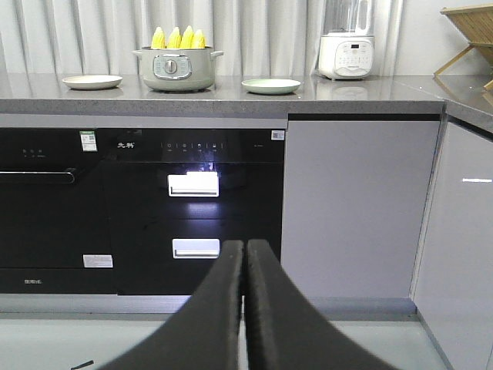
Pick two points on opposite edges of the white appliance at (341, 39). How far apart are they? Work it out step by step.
Actual span ~ 19.8 cm
Edge pixels: (321, 39), (373, 39)
Apparent span = 373 - 321 = 52 px
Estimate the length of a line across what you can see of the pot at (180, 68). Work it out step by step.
Actual span ~ 23.4 cm
Edge pixels: (141, 69), (213, 68)
Apparent span = sqrt((213 - 141)**2 + (69 - 68)**2) = 72 px
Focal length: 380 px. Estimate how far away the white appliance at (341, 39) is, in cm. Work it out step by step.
Distance from the camera = focal length * actual span / apparent span = 380 * 19.8 / 52 = 144.7 cm
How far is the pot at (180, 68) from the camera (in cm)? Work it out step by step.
Distance from the camera = focal length * actual span / apparent span = 380 * 23.4 / 72 = 123.5 cm
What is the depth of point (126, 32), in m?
1.682
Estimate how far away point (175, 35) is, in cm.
136.1
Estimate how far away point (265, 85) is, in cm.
132.6
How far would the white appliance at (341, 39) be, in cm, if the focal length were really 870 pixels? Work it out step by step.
Distance from the camera = focal length * actual span / apparent span = 870 * 19.8 / 52 = 331.3 cm
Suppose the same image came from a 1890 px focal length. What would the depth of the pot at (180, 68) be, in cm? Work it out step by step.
Distance from the camera = focal length * actual span / apparent span = 1890 * 23.4 / 72 = 614.2 cm
